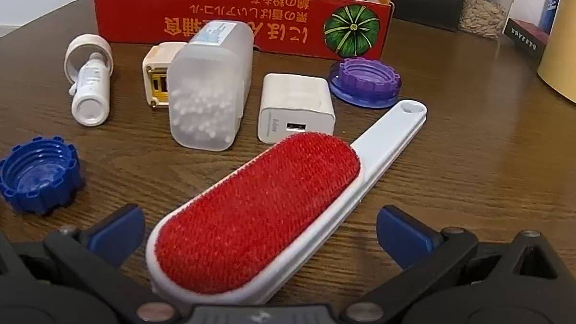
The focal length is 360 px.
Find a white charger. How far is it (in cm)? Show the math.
Pixel: (296, 108)
Opposite edges: (259, 108), (333, 108)
Size in pixels = 333 - 259 = 74 px
Physical size ≈ 5.0 cm
Depth = focal length × physical size / size in pixels = 360 × 5.0 / 74 = 24.3 cm
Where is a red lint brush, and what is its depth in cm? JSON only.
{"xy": [261, 209], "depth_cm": 15.4}
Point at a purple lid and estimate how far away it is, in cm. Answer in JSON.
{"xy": [365, 82], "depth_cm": 28.6}
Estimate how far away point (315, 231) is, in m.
0.150
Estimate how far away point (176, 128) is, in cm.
22.5
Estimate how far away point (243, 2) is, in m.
0.346
